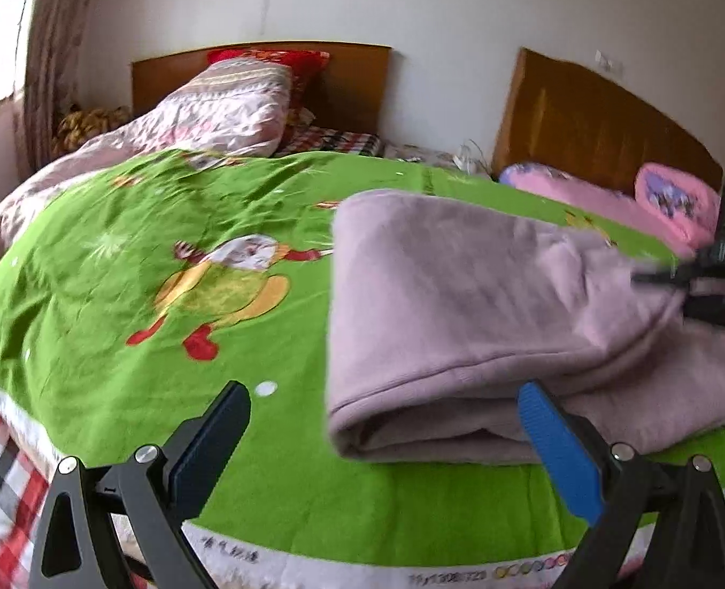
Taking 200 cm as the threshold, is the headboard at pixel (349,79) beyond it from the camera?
Nope
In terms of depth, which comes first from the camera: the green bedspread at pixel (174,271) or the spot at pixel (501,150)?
green bedspread at pixel (174,271)
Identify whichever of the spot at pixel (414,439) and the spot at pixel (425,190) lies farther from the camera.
spot at pixel (425,190)
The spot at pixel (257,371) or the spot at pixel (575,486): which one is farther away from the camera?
spot at pixel (257,371)
